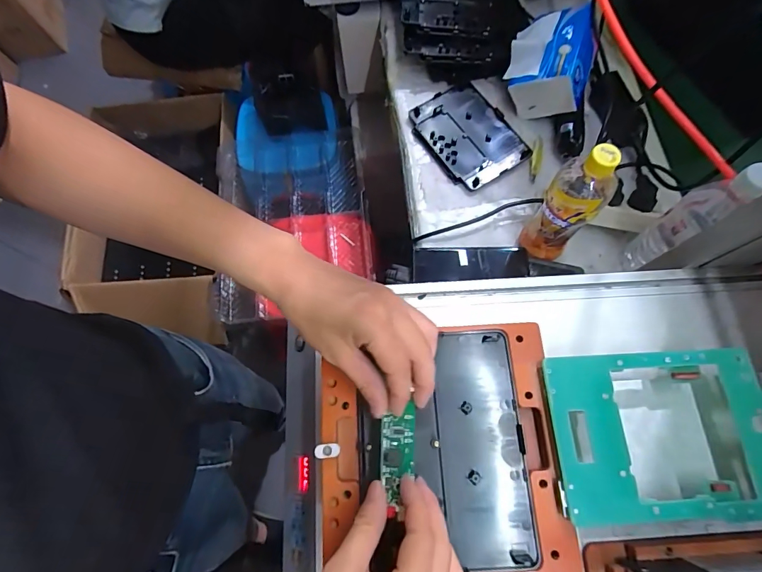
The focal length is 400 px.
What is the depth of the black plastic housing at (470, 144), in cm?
67.7
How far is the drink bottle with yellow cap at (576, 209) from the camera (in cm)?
52.1
